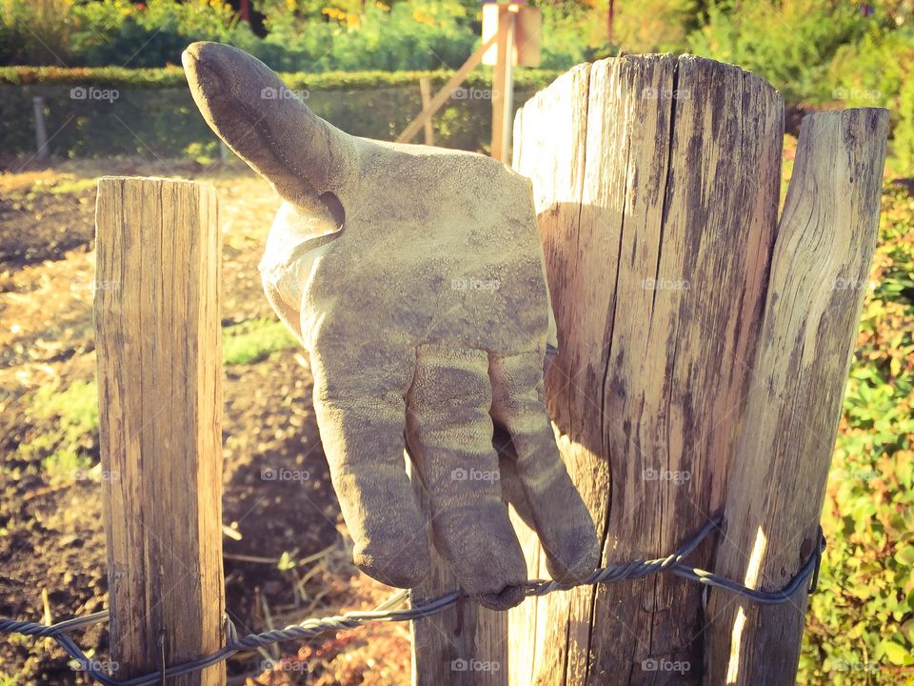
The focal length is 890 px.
- Measure how far the spot at (665, 78) and the glove finger seen at (464, 474) are from each other.
- About 17.3 centimeters apart.
- Where along the depth axis is the leather glove seen at (407, 332), counting from the camera?
- Roughly 33.3 centimeters.
- Q: distance between the spot at (698, 130) and the leather glove seen at (407, 332)?
- ~14.1 centimeters
- How far off is the spot at (587, 154) from whoever took this picture?
- Close to 36.2 centimeters.
